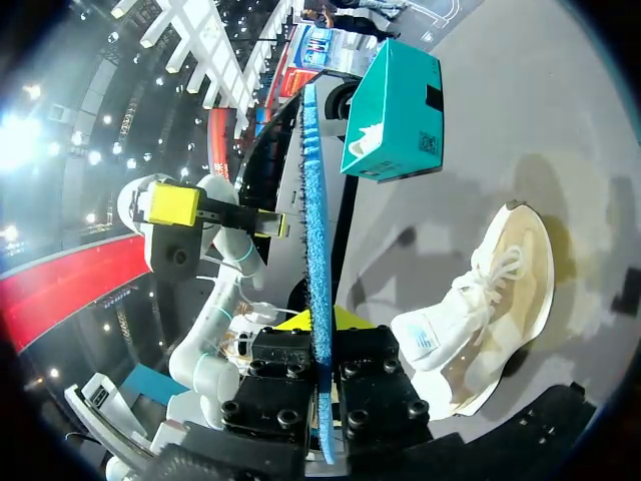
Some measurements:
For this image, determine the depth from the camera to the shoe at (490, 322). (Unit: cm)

13.7

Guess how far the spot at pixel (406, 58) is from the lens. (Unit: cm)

32.5

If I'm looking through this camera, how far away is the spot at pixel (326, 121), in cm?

72.1

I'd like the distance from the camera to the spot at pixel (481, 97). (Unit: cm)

23.5

